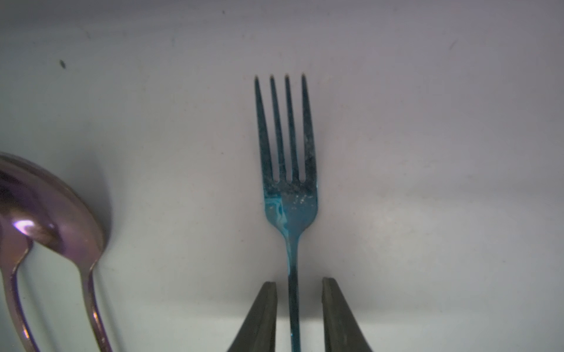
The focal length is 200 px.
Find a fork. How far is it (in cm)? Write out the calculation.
Position in the image: (288, 195)
Edge pixels: (265, 215), (317, 211)
Apparent size = √((317 - 265)² + (215 - 211)²) = 52 px
Physical size ≈ 2.2 cm
Depth = focal length × physical size / apparent size = 200 × 2.2 / 52 = 8.5 cm
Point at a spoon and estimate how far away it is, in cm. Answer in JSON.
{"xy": [51, 219], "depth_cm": 8.1}
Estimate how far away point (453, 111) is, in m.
0.073
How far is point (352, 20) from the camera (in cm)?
7.0
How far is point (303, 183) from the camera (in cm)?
8.1
